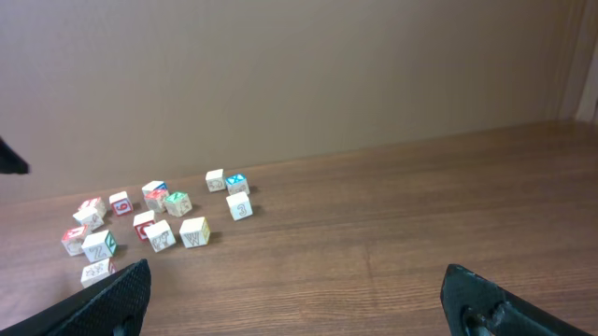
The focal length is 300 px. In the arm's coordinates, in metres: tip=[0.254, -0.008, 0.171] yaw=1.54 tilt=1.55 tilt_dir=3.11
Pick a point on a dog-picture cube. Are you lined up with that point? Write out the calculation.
Dog-picture cube: at (98, 246)
Spot straight below the gripper: below the picture
Error right in the picture ≈ -0.308 m
Error up in the picture ≈ 0.259 m
Picture right, in the arm's axes = (cos(yaw), sin(yaw)) = (cos(1.54), sin(1.54)) = (0.031, 1.000)
Picture up, in the arm's axes = (-sin(yaw), cos(yaw)) = (-1.000, 0.031)
Move = error right · picture right + error up · picture up = -0.308 · (0.031, 1.000) + 0.259 · (-1.000, 0.031) = (-0.269, -0.300) m
New position = tip + move = (0.254, -0.008) + (-0.269, -0.300) = (-0.015, -0.308) m
Length of the move = √((-0.269)² + (-0.300)²) = 0.403 m
Lined up (within 0.02 m)? 0.403 ≥ 0.02, so no
